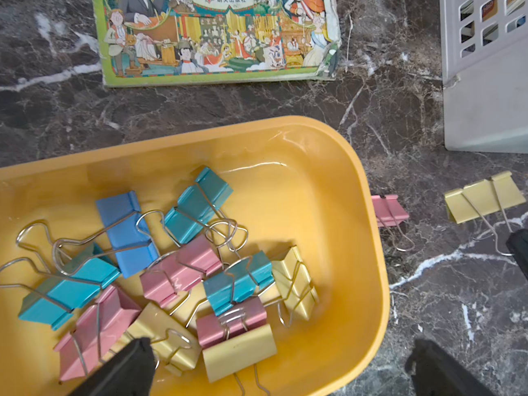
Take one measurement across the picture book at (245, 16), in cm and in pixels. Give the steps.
Real size ≈ 18.3 cm
Edges: (96, 20), (336, 14)
Size in the image = √((336 - 96)² + (20 - 14)²) = 240 px
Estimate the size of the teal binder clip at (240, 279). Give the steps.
Real size ≈ 5.1 cm
Edges: (208, 300), (270, 262)
Size in the image = √((270 - 208)² + (300 - 262)²) = 73 px
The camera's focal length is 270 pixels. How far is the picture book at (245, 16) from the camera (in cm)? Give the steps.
Depth = focal length · real size / size in the image = 270 · 18.3 / 240 = 20.6 cm
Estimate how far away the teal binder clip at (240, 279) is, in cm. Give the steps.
Depth = focal length · real size / size in the image = 270 · 5.1 / 73 = 18.9 cm
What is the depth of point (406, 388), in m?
0.27
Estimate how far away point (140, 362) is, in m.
0.09
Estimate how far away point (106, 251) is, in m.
0.19
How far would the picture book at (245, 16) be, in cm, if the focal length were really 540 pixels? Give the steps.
Depth = focal length · real size / size in the image = 540 · 18.3 / 240 = 41.2 cm
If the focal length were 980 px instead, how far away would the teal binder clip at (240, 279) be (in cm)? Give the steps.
Depth = focal length · real size / size in the image = 980 · 5.1 / 73 = 68.5 cm
